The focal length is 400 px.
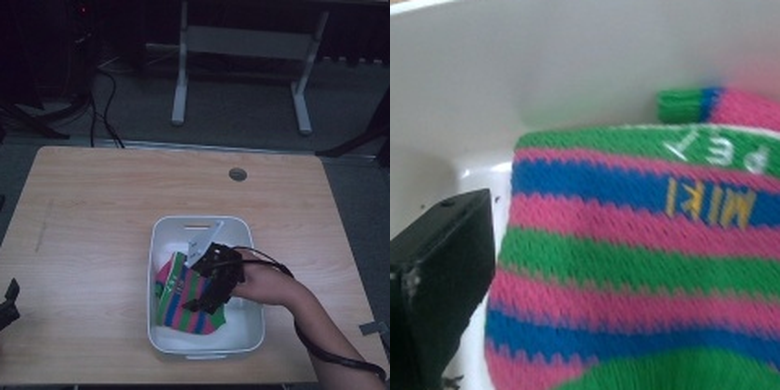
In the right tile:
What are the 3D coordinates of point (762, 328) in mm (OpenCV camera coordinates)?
(69, 52, 151)

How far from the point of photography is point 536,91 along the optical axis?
0.160 meters

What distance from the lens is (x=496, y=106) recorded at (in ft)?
0.548

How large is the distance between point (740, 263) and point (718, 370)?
1.64 inches

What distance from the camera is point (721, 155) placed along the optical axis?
0.464 feet

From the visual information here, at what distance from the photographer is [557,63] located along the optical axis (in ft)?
0.479

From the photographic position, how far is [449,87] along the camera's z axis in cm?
15.5

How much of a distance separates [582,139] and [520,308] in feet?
0.227

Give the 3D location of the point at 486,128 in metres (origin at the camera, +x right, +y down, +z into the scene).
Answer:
(-0.043, -0.029, 0.181)

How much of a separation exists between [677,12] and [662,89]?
0.039 m

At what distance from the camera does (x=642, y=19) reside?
0.129m

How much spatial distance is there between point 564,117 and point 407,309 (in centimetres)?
12.3

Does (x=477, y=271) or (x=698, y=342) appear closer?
(x=477, y=271)

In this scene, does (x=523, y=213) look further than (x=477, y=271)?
Yes

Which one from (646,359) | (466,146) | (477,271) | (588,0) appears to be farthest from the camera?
(466,146)

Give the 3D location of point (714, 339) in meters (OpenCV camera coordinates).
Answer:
(0.050, 0.055, 0.150)

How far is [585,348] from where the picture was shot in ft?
0.478

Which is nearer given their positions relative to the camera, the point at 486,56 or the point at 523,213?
the point at 486,56

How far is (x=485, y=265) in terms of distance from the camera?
0.092 meters

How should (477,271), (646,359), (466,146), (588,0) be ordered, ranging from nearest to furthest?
(477,271)
(588,0)
(646,359)
(466,146)

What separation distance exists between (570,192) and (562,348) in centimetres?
5.7

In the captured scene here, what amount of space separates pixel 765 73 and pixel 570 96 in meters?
0.080

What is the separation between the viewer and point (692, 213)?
0.477 ft
